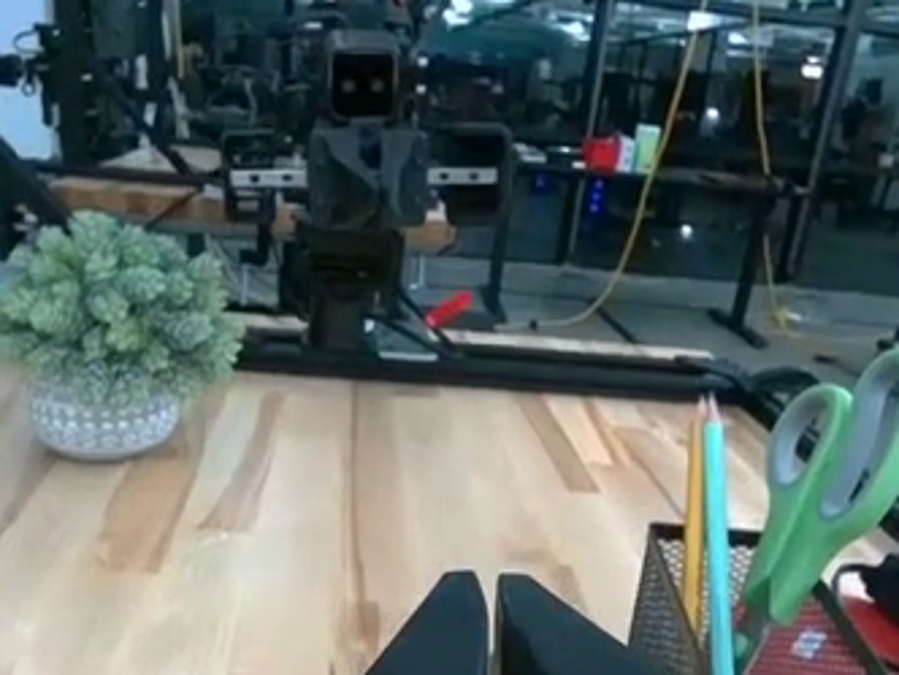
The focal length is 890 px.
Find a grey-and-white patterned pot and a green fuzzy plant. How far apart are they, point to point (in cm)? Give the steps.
Grey-and-white patterned pot: at (93, 432), depth: about 52.9 cm
Green fuzzy plant: at (106, 318), depth: about 49.1 cm
Difference across the image: about 6.6 cm
Depth difference = 52.9 - 49.1 = 3.8 cm
Straight-line distance = sqrt(difference across the image^2 + depth difference^2) = sqrt(6.6^2 + 3.8^2) = 7.6 cm
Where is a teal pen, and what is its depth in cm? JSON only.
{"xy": [718, 624], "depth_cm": 29.3}
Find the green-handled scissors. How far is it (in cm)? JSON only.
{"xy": [835, 492], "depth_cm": 29.6}
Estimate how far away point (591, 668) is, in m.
0.079
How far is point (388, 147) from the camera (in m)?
0.549
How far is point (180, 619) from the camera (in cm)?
41.0
